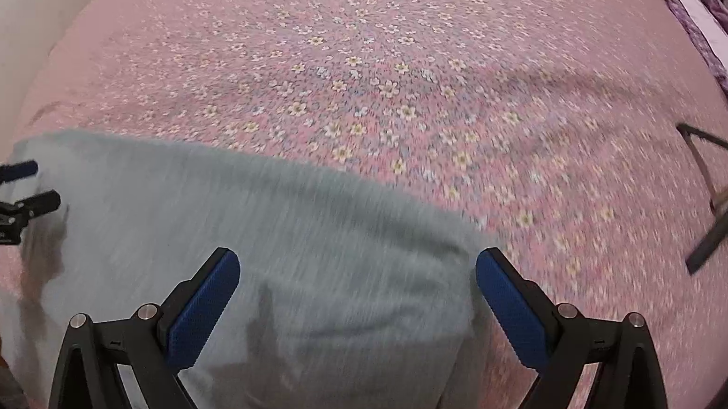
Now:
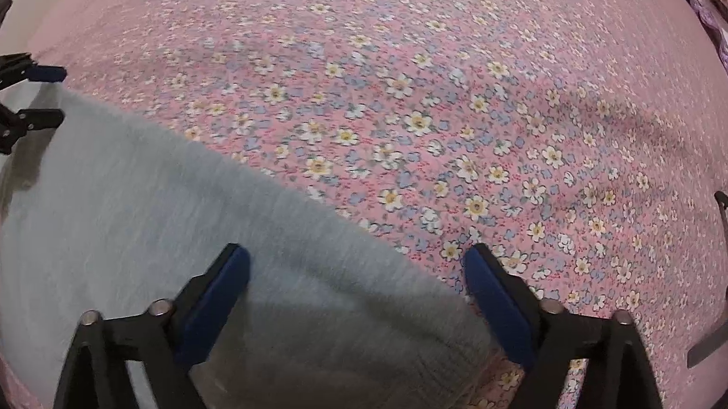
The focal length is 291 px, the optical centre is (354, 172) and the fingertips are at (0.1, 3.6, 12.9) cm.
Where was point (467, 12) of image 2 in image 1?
[428, 25]
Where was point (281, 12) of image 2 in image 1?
[286, 47]
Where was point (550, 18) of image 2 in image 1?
[495, 15]
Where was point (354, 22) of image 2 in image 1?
[345, 48]
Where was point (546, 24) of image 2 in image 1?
[492, 21]
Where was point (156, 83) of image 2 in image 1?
[188, 115]
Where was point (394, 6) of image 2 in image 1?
[372, 30]
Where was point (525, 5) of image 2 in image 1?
[473, 9]
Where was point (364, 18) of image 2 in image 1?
[352, 44]
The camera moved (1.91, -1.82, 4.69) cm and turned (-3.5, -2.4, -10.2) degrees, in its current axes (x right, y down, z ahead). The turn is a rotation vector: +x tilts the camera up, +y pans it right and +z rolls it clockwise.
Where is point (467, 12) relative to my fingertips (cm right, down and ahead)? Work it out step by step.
Same point in image 1: (428, 25)
Lens distortion: too large to triangulate
Estimated depth ≈ 14.4 cm
Right of the camera ≈ 6.7 cm
Down from the camera ≈ -9.5 cm
From the fingertips = (right, down, depth) − fingertips = (6.7, -9.5, 14.4) − (0.1, 3.6, 12.9) = (6.6, -13.1, 1.5) cm
Is that point where the fingertips would close? no
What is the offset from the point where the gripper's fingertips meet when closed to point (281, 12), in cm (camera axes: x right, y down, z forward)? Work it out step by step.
Same point in image 1: (286, 47)
Lens distortion: too large to triangulate
Estimated depth ≈ 14.7 cm
Right of the camera ≈ -4.2 cm
Down from the camera ≈ -9.3 cm
From the fingertips = (right, down, depth) − fingertips = (-4.2, -9.3, 14.7) − (0.1, 3.6, 12.9) = (-4.3, -12.9, 1.8) cm
Is that point where the fingertips would close? no
